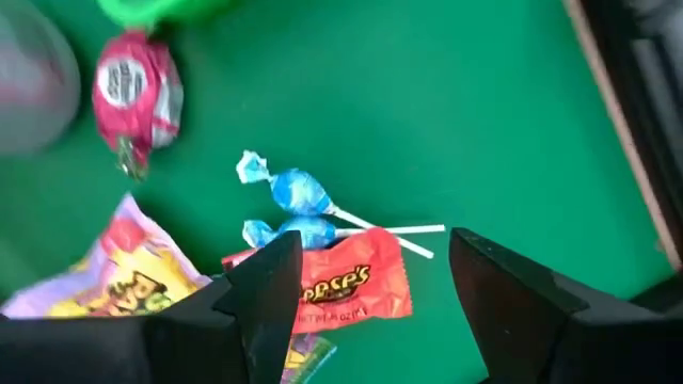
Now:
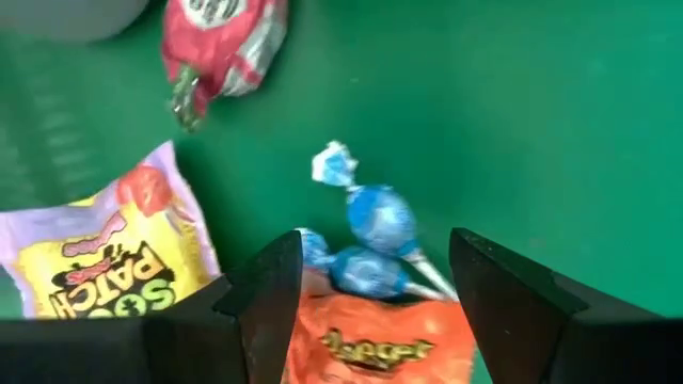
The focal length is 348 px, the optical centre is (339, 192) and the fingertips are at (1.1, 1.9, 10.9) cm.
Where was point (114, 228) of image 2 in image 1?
[109, 273]
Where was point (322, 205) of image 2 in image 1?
[257, 199]
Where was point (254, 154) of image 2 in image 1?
[194, 181]
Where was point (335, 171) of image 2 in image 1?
[254, 171]
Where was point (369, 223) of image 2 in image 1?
[288, 197]
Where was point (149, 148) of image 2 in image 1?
[115, 205]
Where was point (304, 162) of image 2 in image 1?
[232, 174]
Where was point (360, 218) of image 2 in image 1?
[281, 196]
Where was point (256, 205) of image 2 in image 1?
[210, 217]
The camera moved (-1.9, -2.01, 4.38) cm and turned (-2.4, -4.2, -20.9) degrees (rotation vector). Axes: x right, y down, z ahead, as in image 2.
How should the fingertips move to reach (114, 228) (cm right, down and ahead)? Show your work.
Same point in image 1: (109, 273)
Lens distortion: small
Without the rotation = (109, 273) rotated by (2.4, 4.2, 20.9) degrees = (134, 176)
Disparity in y = 176 - 228 = -52 px
Pixels from centre = 176 - 192 = -16 px
Depth = (focal length × move down - pixels from centre × move ahead) / disparity = (348 × (-2.01) - (-16) × 4.38) / (-52) = (-699.48 - (-70.08)) / (-52) = -629.4 / (-52) = 12.1 cm
Right of the camera = (x - centre x) × depth / focal length = (114 - 339) × 12.1 / 348 = -7.8 cm
Down from the camera = (y - centre y) × depth / focal length = (228 - 192) × 12.1 / 348 = 1.3 cm
From the fingertips = (right, down, depth) - fingertips = (-7.8, 1.3, 12.1) - (1.1, 1.9, 10.9) = (-8.9, -0.6, 1.2) cm
Would the fingertips close on that exact spot? no
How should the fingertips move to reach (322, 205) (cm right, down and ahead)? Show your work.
Same point in image 1: (257, 199)
Lens distortion: small
Without the rotation = (257, 199) rotated by (2.4, 4.2, 20.9) degrees = (288, 160)
Disparity in y = 160 - 205 = -45 px
Pixels from centre = 160 - 192 = -32 px
Depth = (focal length × move down - pixels from centre × move ahead) / disparity = (348 × (-2.01) - (-32) × 4.38) / (-45) = (-699.48 - (-140.16)) / (-45) = -559.32 / (-45) = 12.4 cm
Right of the camera = (x - centre x) × depth / focal length = (322 - 339) × 12.4 / 348 = -0.6 cm
Down from the camera = (y - centre y) × depth / focal length = (205 - 192) × 12.4 / 348 = 0.5 cm
From the fingertips = (right, down, depth) - fingertips = (-0.6, 0.5, 12.4) - (1.1, 1.9, 10.9) = (-1.7, -1.4, 1.5) cm
Would the fingertips close on that exact spot? no
